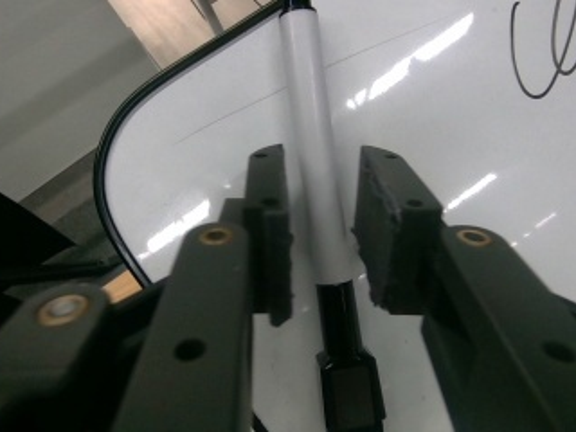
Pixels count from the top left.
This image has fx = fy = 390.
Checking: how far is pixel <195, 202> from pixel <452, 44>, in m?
0.089

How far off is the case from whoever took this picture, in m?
Can't see any case.

